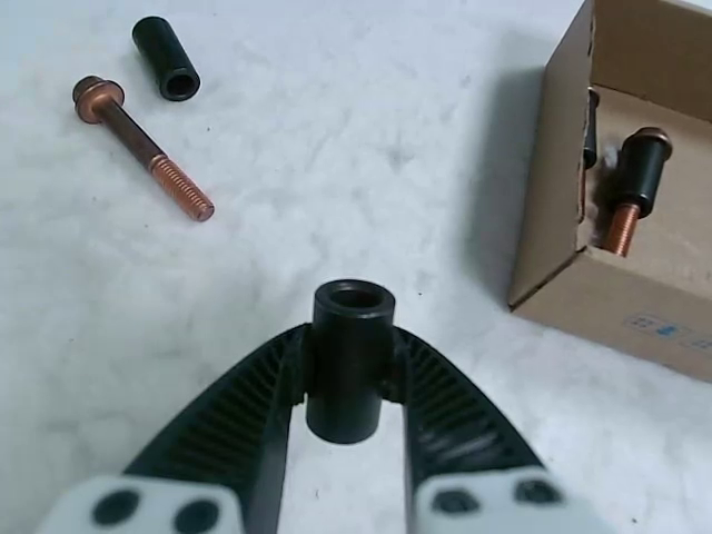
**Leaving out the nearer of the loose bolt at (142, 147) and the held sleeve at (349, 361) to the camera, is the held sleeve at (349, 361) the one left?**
no

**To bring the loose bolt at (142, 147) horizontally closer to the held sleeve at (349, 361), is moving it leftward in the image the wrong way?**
yes

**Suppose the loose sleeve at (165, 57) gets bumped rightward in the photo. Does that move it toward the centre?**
yes

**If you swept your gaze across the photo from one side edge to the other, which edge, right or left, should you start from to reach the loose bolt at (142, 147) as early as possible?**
left

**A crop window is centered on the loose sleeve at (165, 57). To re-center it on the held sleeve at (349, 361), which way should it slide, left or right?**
right

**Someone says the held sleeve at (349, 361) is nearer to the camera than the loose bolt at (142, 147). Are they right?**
yes

